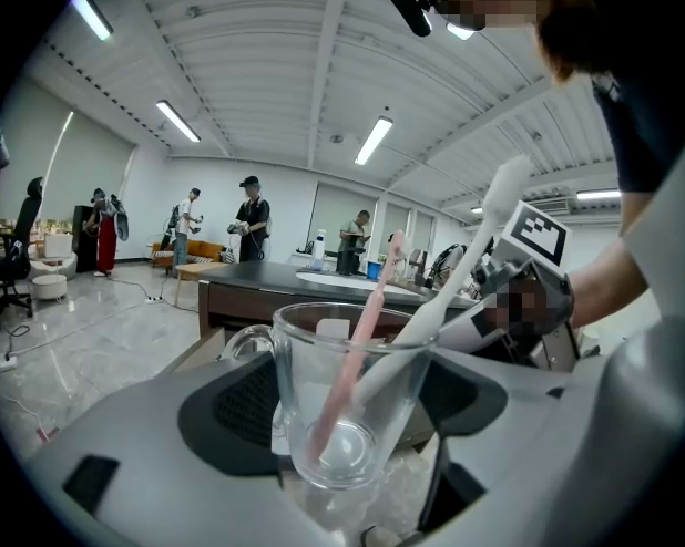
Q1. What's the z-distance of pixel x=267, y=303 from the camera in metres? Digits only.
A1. 0.27

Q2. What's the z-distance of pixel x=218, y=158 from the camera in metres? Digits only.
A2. 2.98

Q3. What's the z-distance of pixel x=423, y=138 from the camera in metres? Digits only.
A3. 2.01

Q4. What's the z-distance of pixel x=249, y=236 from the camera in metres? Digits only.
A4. 2.02

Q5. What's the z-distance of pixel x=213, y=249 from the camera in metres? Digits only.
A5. 2.99

